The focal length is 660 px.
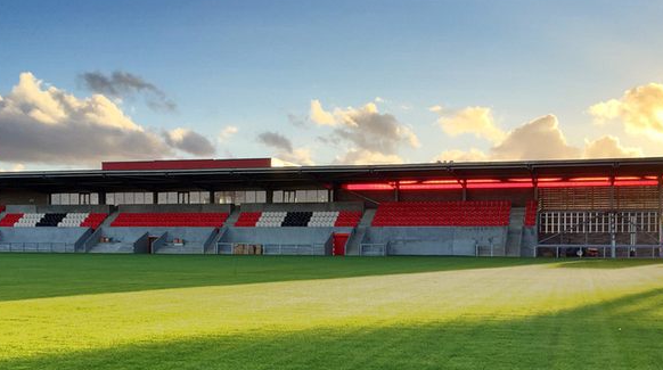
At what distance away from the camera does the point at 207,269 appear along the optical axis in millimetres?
27012

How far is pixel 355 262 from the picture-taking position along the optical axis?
34999 mm

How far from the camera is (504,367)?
691cm

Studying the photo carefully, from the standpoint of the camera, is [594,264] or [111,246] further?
[111,246]

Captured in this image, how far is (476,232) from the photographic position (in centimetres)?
4684

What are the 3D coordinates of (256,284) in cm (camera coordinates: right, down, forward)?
(-212, 283, 1885)

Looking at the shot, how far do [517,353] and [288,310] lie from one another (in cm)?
531

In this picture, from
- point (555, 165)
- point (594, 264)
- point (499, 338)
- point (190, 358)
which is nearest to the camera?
point (190, 358)

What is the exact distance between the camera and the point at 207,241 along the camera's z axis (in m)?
51.2

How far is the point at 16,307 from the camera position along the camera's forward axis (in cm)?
1246

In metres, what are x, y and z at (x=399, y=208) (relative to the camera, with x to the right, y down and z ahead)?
(5.39, 1.90, 52.13)

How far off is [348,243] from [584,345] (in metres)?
40.7

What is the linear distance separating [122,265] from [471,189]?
3103 centimetres

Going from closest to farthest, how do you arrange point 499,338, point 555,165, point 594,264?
point 499,338
point 594,264
point 555,165

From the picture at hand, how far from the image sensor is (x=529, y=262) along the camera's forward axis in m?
35.4

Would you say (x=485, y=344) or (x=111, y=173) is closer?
(x=485, y=344)

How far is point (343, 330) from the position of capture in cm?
941

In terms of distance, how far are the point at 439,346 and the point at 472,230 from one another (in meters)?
40.0

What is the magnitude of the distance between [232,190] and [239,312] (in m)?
47.4

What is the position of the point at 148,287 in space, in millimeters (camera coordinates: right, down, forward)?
(-4835, 2717, 17554)

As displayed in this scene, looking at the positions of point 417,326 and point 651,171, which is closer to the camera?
point 417,326

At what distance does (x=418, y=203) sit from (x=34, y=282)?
1461 inches

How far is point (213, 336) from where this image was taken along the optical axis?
8887mm
